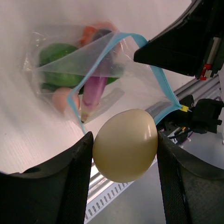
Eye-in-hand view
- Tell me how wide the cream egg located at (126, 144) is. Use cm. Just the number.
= 4.8
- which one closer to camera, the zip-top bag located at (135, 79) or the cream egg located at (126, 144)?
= cream egg
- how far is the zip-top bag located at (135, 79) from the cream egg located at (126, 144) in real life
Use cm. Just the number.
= 37.4
